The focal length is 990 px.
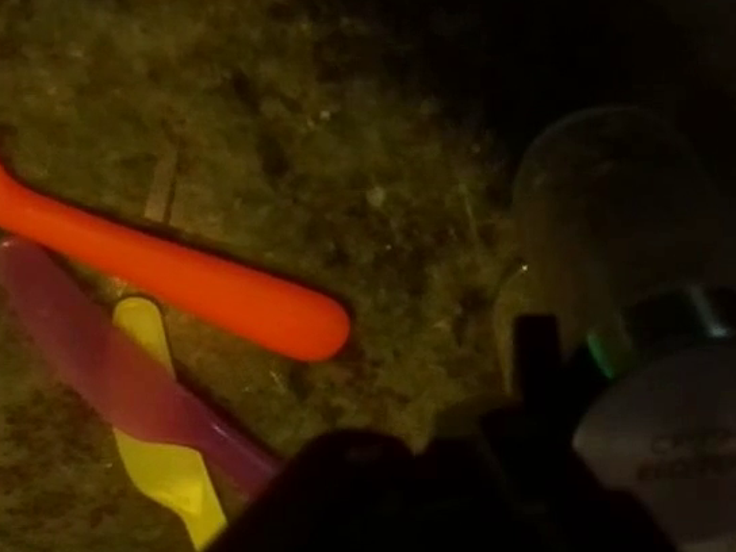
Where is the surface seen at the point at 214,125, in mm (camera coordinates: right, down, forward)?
(-37, -38, 255)

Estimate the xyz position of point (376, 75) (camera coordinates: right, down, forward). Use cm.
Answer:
(0.3, -5.0, 24.9)

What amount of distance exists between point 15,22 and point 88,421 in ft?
0.41

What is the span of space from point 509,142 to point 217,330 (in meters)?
0.10

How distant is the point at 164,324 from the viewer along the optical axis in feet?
0.95

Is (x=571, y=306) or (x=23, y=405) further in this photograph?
(x=23, y=405)

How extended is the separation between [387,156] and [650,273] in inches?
4.61

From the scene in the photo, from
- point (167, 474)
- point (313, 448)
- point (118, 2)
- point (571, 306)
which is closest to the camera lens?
point (313, 448)

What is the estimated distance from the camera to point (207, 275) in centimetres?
28.0

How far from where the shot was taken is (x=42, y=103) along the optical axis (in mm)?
249

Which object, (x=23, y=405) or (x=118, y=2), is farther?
(x=23, y=405)

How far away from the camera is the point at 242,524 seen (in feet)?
0.35

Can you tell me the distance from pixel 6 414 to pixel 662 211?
0.694ft

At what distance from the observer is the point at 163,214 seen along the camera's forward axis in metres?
0.27

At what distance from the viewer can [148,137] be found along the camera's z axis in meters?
0.26

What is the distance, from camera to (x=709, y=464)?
149 millimetres

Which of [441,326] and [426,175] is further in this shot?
[441,326]

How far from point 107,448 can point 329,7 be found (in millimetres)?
157

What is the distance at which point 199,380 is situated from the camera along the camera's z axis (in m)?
0.30

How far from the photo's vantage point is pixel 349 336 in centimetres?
29.9

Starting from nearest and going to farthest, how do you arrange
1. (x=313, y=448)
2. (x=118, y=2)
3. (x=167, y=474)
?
(x=313, y=448)
(x=118, y=2)
(x=167, y=474)

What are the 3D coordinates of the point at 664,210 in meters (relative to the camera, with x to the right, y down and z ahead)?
(0.054, -0.012, 0.174)

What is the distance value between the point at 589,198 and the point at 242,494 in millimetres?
188
